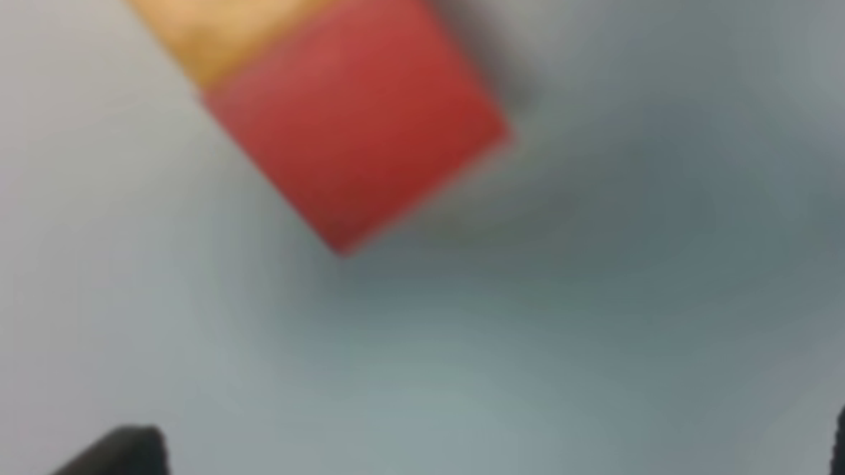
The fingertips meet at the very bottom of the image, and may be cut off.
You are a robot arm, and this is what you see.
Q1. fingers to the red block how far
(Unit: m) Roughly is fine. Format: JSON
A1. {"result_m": 0.07}

